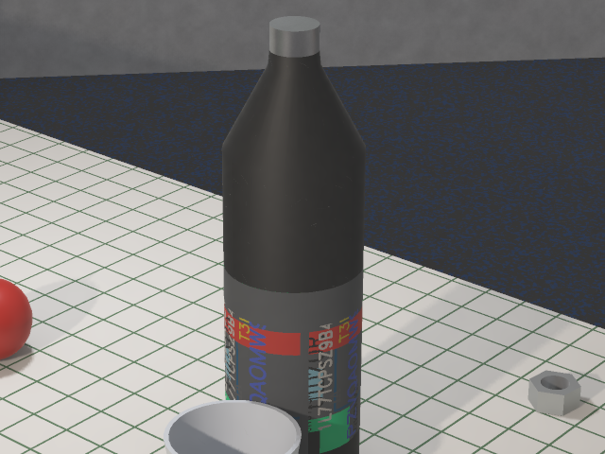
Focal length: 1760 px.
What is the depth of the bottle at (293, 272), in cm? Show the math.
Actual span ~ 25.0 cm
Edge pixels: (293, 16), (293, 417)
Span in the image = 417 - 16 = 401 px
Distance = focal length * actual span / span in the image = 1760 * 25.0 / 401 = 109.7 cm
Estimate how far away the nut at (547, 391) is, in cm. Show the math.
Actual span ~ 3.6 cm
Edge pixels: (529, 389), (579, 396)
Span in the image = sqrt((579 - 529)**2 + (396 - 389)**2) = 50 px
Distance = focal length * actual span / span in the image = 1760 * 3.6 / 50 = 126.7 cm
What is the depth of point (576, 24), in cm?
477.7
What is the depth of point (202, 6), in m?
4.629
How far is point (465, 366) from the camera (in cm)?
130.6
